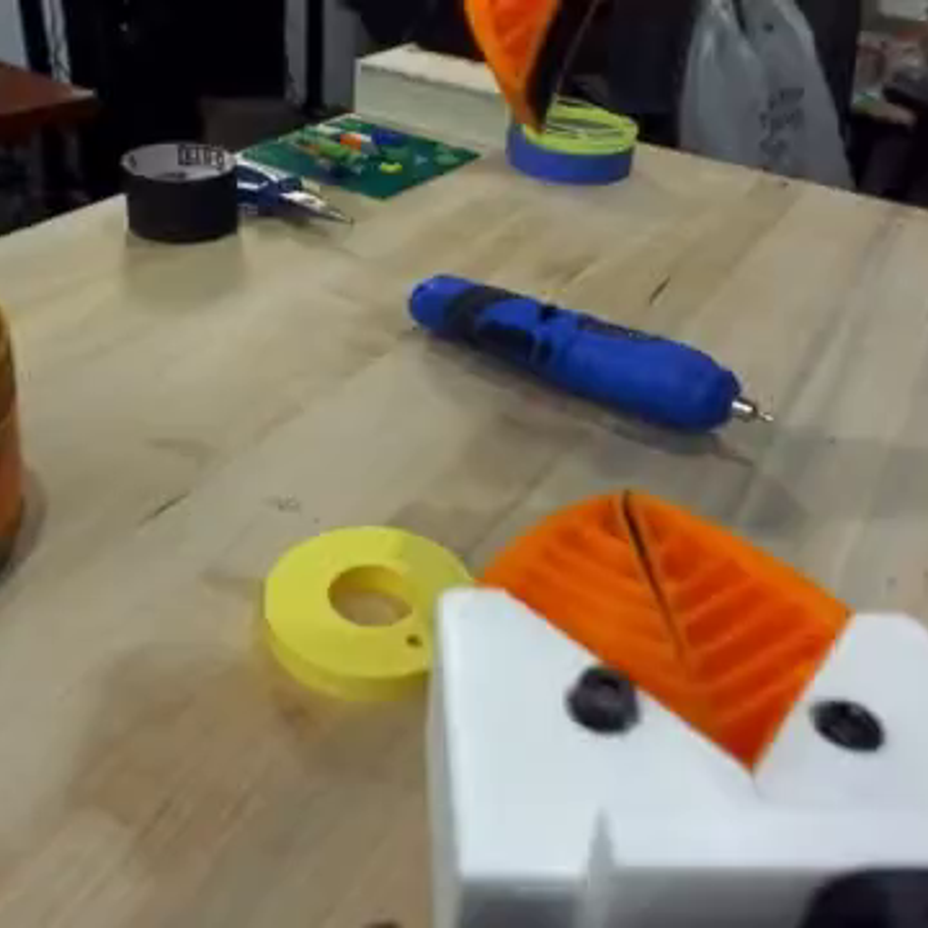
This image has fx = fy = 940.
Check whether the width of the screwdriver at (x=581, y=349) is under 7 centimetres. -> yes
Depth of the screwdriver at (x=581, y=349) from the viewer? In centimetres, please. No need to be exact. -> roughly 53 centimetres
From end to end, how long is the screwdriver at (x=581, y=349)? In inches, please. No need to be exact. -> roughly 9 inches
